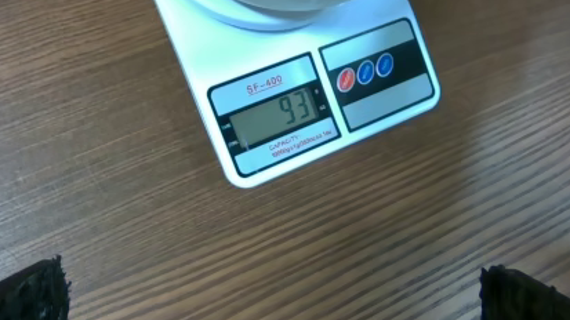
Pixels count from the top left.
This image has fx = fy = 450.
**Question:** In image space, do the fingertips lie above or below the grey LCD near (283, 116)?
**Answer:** In the photo, the fingertips are below the grey LCD near (283, 116).

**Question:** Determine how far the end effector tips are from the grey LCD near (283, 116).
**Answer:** Something like 17.4 centimeters.

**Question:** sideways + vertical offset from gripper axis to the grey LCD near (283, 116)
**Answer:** The gripper should go 0.1 centimeters left and 3.7 centimeters down.

